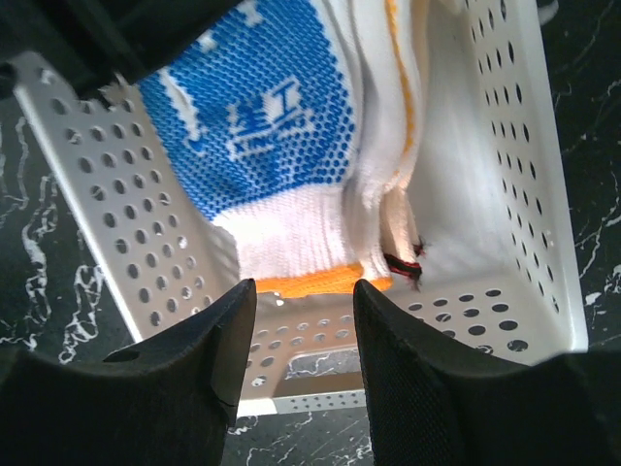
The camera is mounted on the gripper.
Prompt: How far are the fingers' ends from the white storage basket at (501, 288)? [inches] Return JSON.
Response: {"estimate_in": 5}

